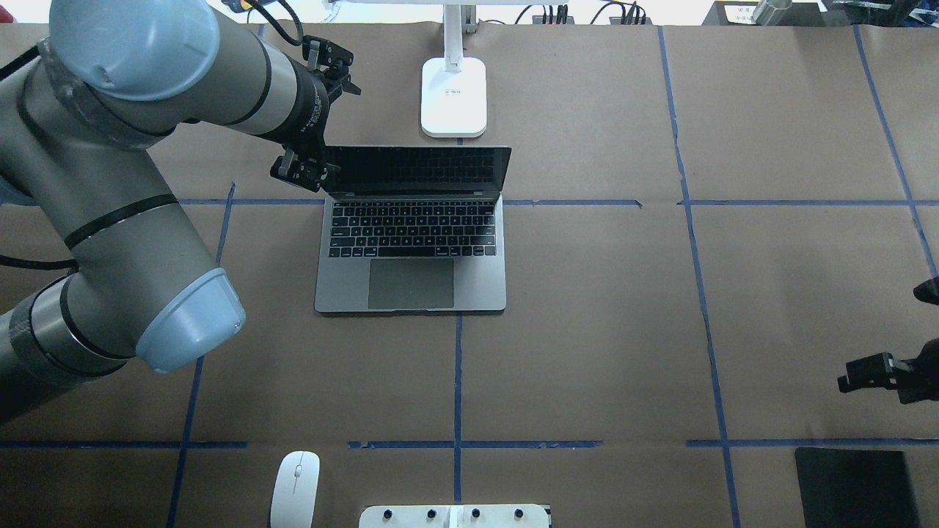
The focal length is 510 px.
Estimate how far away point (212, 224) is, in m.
0.878
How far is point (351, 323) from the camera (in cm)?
82.2
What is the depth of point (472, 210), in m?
0.887
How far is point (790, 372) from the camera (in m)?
0.797
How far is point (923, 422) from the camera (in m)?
0.774
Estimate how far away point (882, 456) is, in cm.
75.1
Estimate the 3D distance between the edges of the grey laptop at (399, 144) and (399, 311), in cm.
29.5
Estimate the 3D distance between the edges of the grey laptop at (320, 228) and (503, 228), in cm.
31.0
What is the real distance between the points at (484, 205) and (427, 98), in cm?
23.9
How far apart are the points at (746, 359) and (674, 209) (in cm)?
27.3
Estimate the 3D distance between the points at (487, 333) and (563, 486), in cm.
24.8
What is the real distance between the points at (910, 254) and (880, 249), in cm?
5.1
